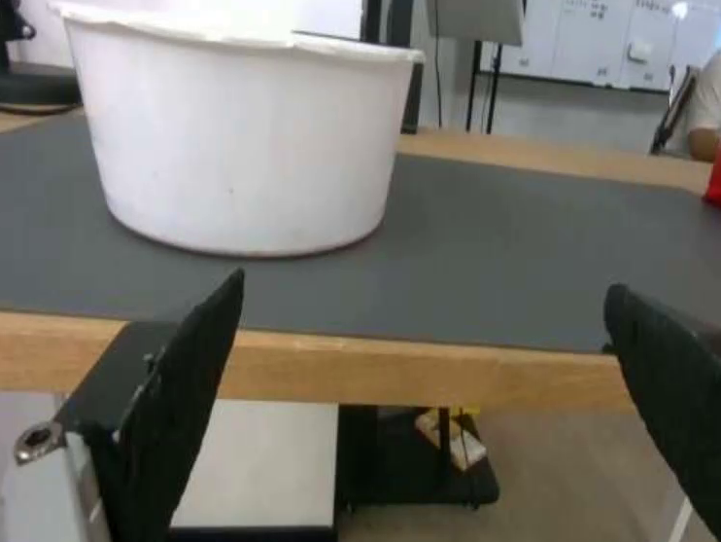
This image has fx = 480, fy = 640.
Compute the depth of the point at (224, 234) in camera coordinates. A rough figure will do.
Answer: The point at (224, 234) sits about 28 centimeters away.
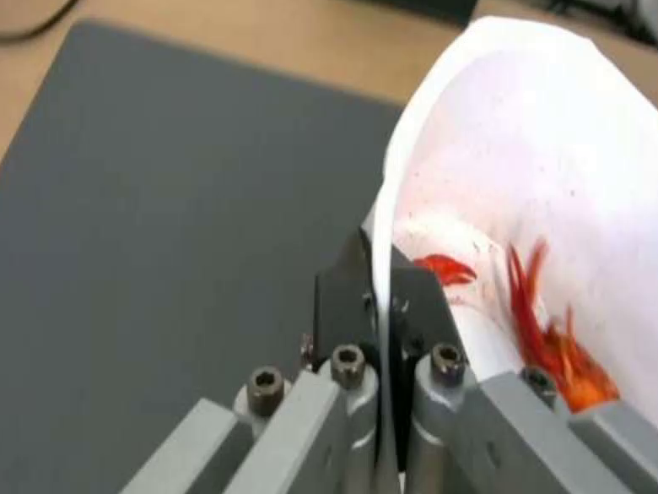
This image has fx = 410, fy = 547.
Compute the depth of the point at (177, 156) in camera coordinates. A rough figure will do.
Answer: The point at (177, 156) sits about 35 centimeters away.
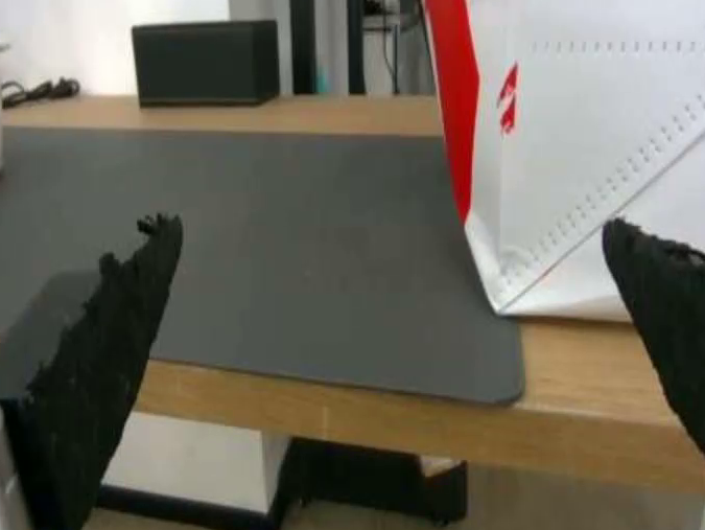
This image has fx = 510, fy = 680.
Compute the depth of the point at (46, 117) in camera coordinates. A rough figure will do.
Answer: The point at (46, 117) sits about 77 centimeters away.
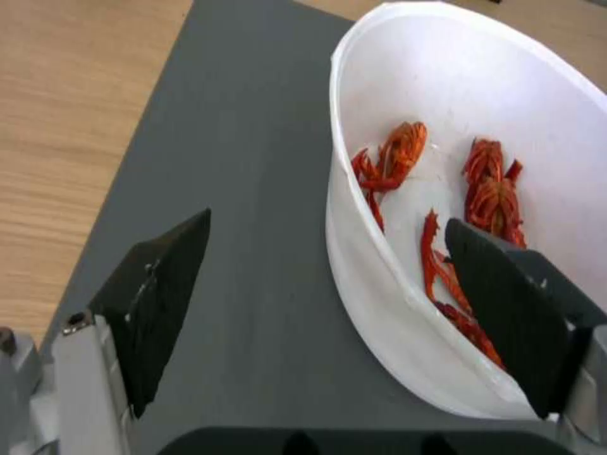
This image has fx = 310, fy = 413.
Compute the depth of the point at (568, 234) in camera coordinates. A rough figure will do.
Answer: The point at (568, 234) sits about 23 centimeters away.
